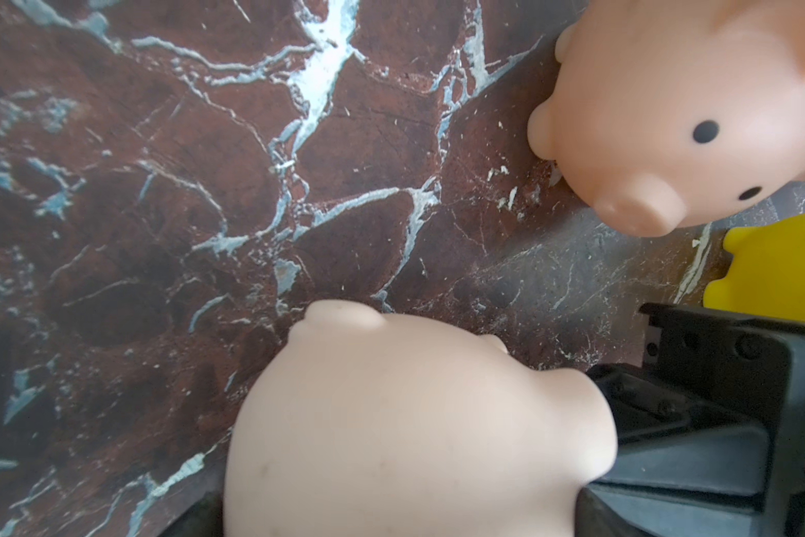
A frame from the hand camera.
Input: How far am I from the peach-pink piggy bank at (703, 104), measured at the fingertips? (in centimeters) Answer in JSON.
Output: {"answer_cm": 15.8}
